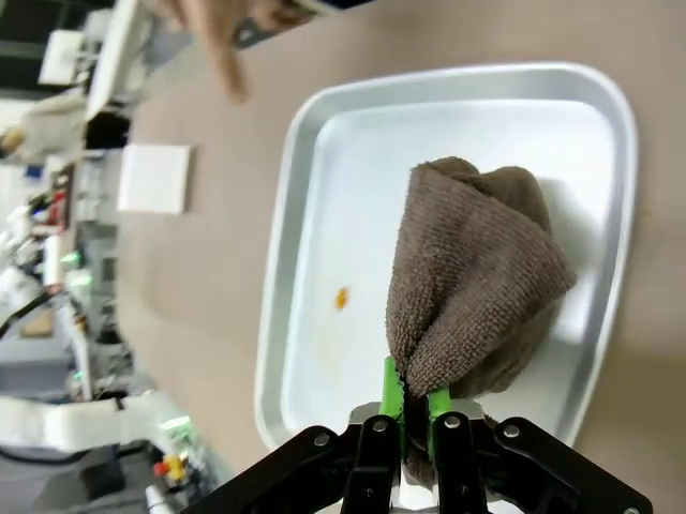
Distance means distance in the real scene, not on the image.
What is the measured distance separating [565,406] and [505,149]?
169mm

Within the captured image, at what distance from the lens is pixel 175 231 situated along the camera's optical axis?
61.6 cm

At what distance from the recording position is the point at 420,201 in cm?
12.9

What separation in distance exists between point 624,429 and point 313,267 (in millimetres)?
290

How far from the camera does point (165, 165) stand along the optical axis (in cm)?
55.4

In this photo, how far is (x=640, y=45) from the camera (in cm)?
15.7

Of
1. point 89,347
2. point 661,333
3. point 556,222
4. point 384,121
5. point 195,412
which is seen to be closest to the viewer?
point 661,333

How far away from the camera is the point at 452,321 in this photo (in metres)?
0.121

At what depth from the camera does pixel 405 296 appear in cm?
12.8

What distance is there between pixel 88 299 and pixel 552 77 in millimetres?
2336

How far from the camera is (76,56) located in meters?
3.245

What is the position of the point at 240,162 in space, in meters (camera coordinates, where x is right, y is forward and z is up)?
(-0.120, 0.464, 0.133)

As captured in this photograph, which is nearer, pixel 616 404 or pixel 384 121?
pixel 616 404

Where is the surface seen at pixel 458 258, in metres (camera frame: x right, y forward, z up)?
(0.040, 0.124, 0.003)

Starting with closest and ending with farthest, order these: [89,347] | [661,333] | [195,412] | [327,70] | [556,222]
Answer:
[661,333] → [556,222] → [327,70] → [195,412] → [89,347]

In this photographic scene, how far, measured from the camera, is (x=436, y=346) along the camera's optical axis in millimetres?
120

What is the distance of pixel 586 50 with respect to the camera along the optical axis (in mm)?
185

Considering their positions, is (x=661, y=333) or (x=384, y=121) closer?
(x=661, y=333)

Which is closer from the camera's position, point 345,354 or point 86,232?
point 345,354

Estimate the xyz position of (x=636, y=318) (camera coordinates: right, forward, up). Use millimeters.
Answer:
(169, 175, -28)

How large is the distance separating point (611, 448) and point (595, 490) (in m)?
0.170

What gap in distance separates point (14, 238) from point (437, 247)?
243.5 centimetres

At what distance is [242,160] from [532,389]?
0.401 metres
